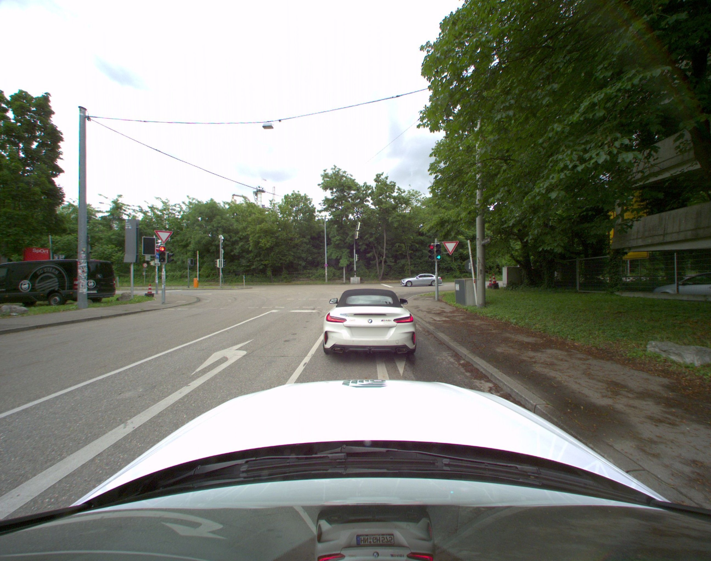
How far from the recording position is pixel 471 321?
8.46m

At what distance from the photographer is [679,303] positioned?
8.61 meters

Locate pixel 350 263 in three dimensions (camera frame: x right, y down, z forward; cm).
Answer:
(-157, -243, 4249)

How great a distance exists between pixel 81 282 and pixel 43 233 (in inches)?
472

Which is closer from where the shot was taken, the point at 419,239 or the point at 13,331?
the point at 13,331

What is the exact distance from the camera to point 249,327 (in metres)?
8.26

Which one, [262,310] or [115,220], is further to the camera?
[115,220]

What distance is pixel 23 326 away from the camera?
26.4ft

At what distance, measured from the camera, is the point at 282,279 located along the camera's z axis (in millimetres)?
40810

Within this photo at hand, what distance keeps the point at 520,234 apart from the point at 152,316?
64.9 ft

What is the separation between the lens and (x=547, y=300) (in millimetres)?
11288

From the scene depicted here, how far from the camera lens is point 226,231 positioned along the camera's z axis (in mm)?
41365

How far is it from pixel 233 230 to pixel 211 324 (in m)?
38.5

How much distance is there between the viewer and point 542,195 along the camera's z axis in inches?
172

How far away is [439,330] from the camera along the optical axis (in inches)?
278

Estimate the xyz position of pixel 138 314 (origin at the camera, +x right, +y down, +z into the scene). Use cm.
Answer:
(-972, 154, 1165)

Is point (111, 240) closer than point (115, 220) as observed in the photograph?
Yes

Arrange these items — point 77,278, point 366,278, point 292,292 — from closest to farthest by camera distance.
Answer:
point 77,278 → point 292,292 → point 366,278

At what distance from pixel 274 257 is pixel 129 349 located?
111 ft

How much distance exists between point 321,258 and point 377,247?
9239mm

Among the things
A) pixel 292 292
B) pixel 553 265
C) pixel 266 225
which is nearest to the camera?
pixel 553 265

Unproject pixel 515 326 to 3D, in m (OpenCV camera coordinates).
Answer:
(4.31, 1.30, 7.42)

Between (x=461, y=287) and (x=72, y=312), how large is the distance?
16726 millimetres
